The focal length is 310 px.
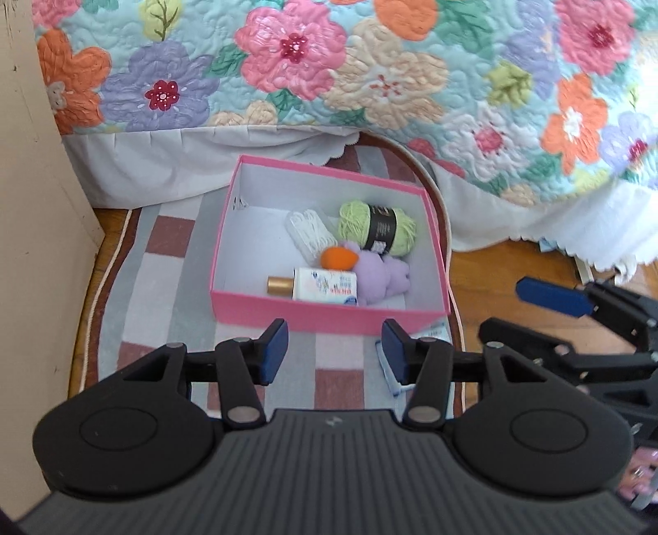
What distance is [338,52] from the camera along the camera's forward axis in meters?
0.315

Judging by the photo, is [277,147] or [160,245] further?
[277,147]

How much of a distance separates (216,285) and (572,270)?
2.939 feet

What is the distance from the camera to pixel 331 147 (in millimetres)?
496

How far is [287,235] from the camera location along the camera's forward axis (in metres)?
0.475

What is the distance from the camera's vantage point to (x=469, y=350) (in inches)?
18.44

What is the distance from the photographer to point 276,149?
0.488 m

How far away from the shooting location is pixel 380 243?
0.451 metres

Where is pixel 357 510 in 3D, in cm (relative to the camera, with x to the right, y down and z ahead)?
(0.4, 4.1, 3.6)

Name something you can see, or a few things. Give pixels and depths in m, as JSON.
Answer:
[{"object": "pink cardboard box", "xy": [325, 314], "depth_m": 0.342}, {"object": "white tube", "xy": [325, 285], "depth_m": 0.386}, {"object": "lilac plush", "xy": [380, 276], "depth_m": 0.440}]

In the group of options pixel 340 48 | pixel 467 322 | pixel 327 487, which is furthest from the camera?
pixel 467 322

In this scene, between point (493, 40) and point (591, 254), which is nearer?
point (493, 40)

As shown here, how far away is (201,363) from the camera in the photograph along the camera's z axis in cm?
8.9

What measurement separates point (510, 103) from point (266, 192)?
37.0 cm

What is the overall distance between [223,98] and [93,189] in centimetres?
24.6

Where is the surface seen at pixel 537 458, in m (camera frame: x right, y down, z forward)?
(0.040, 0.040, 0.040)

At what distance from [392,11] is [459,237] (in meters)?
0.414

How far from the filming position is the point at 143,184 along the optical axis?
39.1cm
